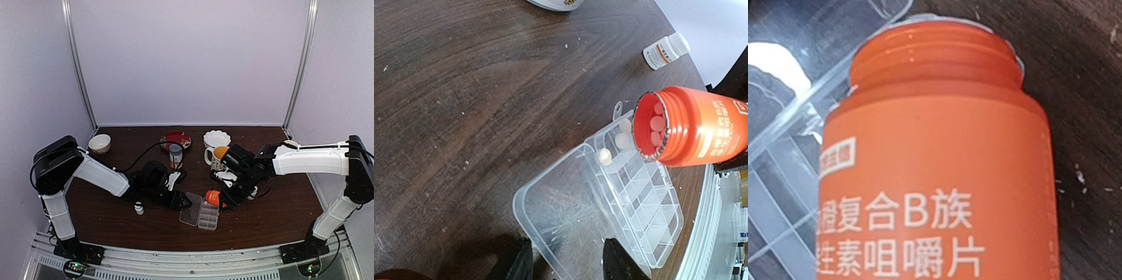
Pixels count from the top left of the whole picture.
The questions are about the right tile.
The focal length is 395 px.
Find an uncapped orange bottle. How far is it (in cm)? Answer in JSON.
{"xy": [937, 231], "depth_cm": 6.0}
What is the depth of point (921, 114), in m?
0.066
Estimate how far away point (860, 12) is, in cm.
14.0
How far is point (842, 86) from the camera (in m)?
0.144
